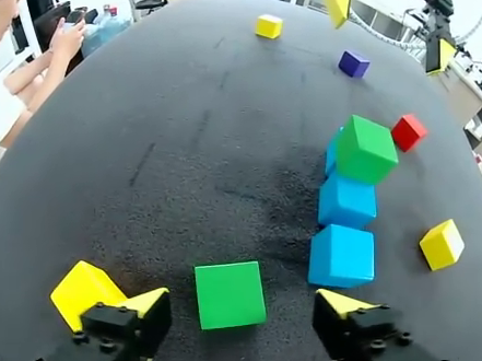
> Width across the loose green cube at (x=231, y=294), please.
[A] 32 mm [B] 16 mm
[A]
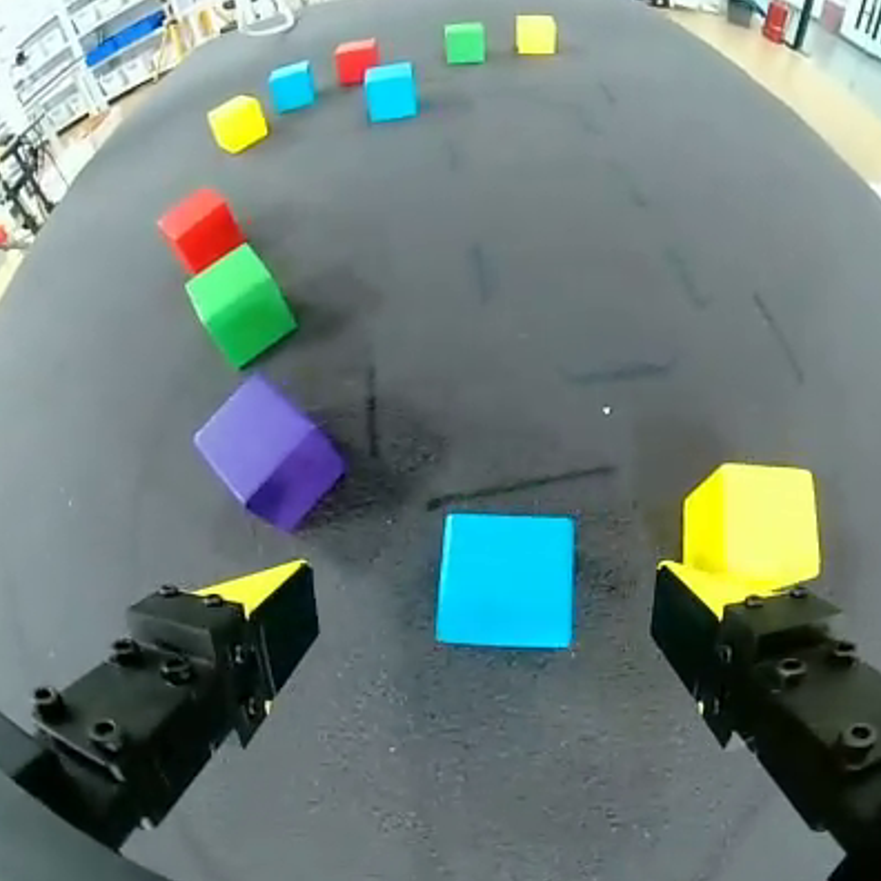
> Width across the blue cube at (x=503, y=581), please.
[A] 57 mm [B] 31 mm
[B]
